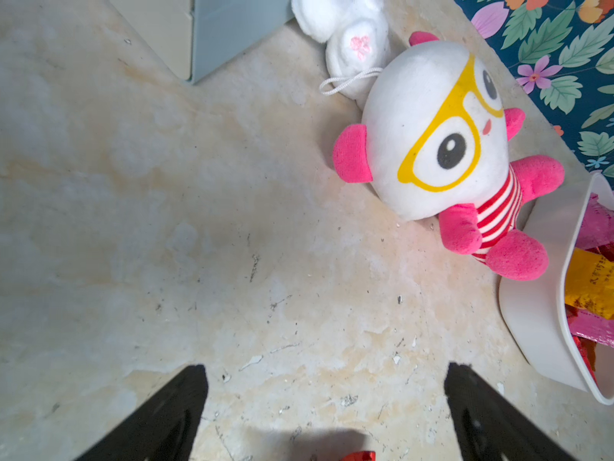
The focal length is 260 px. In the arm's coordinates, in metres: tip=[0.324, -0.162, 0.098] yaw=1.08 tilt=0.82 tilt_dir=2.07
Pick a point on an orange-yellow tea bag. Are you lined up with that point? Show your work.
Orange-yellow tea bag: pixel (605, 287)
Going straight down, the gripper lands at: (265, 337)
Error right in the image ≈ 0.286 m
Error up in the image ≈ 0.031 m
Image right, in the arm's axes = (cos(yaw), sin(yaw)) = (cos(1.08), sin(1.08)) = (0.471, 0.882)
Image up, in the arm's axes = (-sin(yaw), cos(yaw)) = (-0.882, 0.471)
Move = error right * image right + error up * image up = 0.286 * (0.471, 0.882) + 0.031 * (-0.882, 0.471) = (0.107, 0.267) m
New position = tip + move = (0.324, -0.162) + (0.107, 0.267) = (0.431, 0.105) m
Distance to move = sqrt(0.107^2 + 0.267^2) = 0.288 m
Lined up (within 0.02 m)? 0.288 >= 0.02, so no
